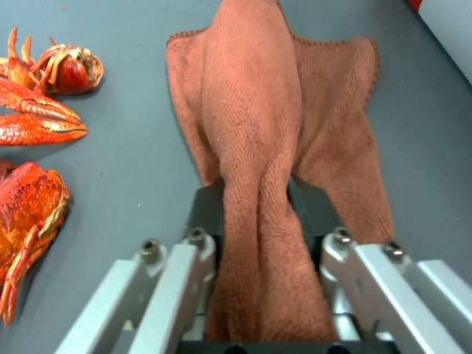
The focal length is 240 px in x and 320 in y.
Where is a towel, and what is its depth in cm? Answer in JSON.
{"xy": [256, 113], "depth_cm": 11.2}
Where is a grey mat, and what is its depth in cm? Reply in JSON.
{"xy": [132, 157], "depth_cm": 15.5}
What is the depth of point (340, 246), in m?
0.08
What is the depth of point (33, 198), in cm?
11.9
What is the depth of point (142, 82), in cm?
18.5
